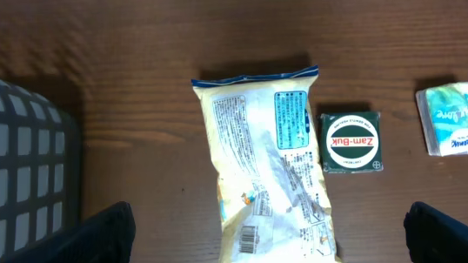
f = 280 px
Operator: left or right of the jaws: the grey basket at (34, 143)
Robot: Left
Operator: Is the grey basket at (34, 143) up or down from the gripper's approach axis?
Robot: Down
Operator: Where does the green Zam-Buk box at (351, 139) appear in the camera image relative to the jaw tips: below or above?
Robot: Above
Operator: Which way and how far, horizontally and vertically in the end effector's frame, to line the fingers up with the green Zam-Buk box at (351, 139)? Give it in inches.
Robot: Right 3.5in, then down 3.1in
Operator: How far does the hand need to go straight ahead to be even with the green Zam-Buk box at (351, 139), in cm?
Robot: 18.7cm
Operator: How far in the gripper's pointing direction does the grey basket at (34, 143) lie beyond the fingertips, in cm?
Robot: 13.1cm
